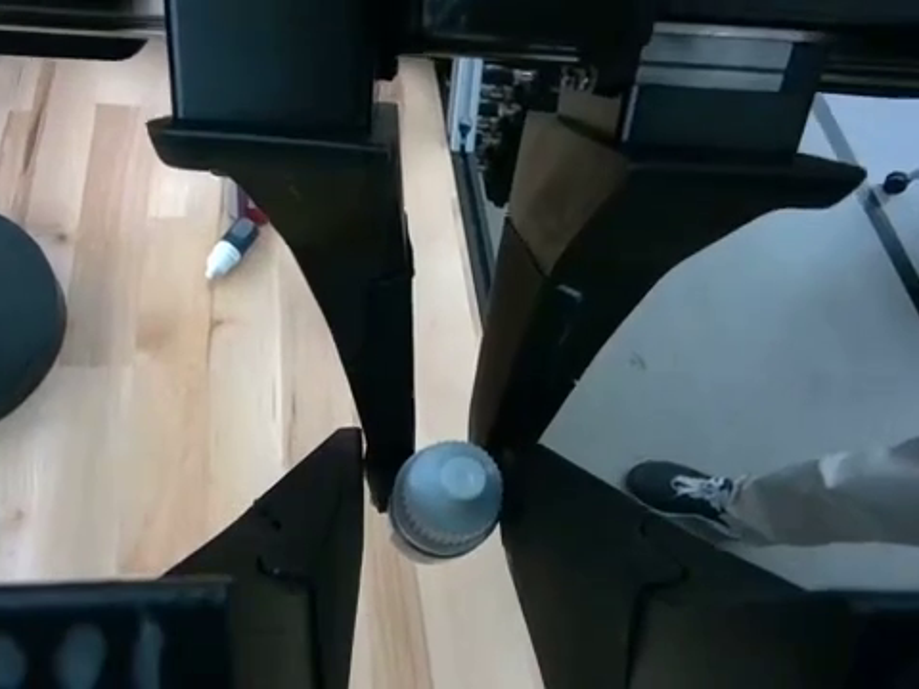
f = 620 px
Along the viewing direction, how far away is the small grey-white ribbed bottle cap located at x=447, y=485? 88 millimeters
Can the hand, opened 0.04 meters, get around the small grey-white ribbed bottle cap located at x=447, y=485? yes
